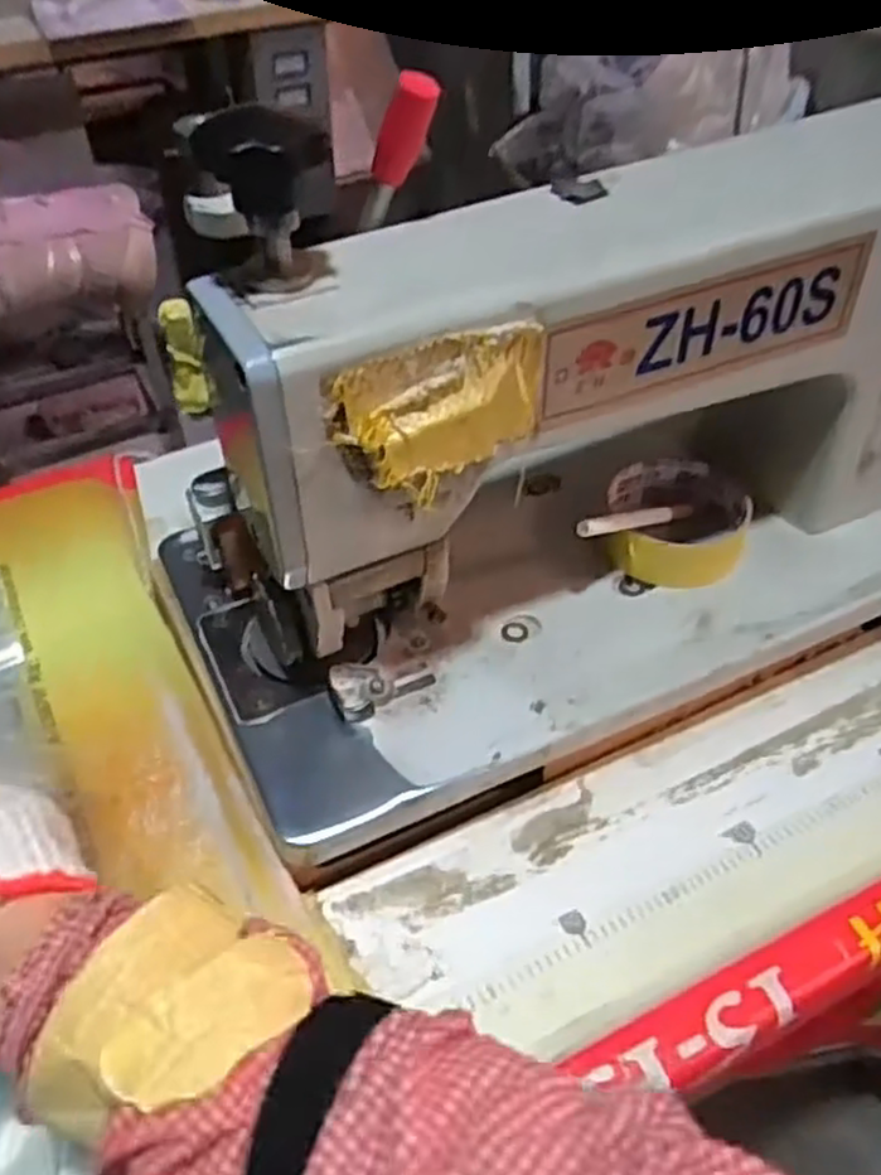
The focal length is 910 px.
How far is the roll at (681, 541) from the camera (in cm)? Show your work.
Endpoints: (608, 510), (753, 510)
Real span ≈ 8.4 cm
Apparent span = 753 - 608 = 145 px
Depth = focal length * real span / apparent span = 910 * 8.4 / 145 = 52.7 cm
